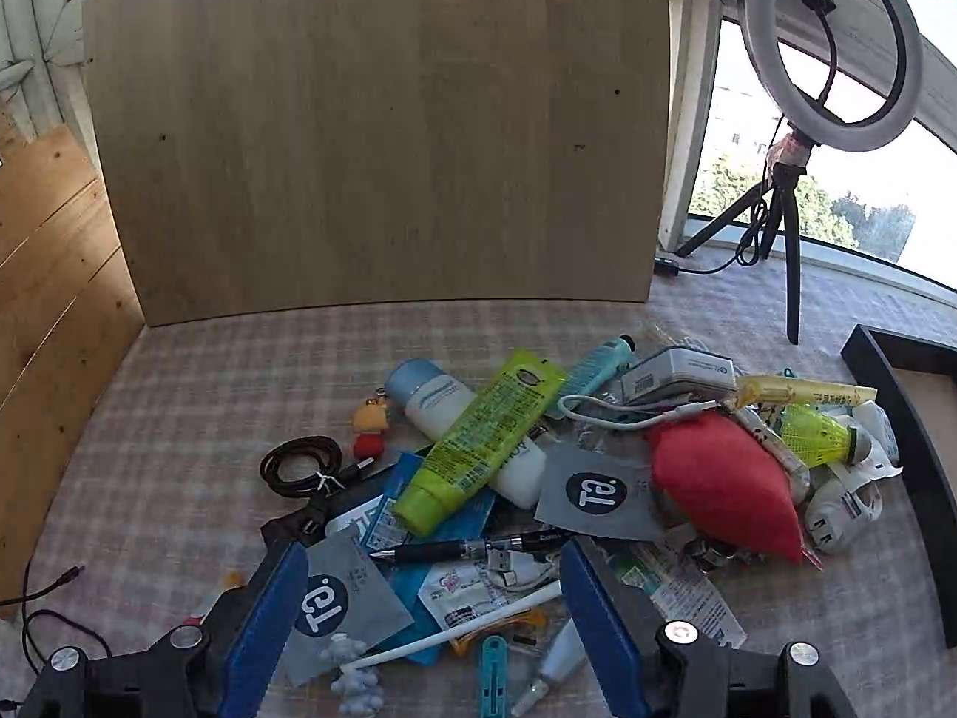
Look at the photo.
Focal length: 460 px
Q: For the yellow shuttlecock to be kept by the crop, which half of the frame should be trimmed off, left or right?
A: left
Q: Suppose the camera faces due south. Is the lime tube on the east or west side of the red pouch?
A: east
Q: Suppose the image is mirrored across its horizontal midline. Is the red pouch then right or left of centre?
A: right
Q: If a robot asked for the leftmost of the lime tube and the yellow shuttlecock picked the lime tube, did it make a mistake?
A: no
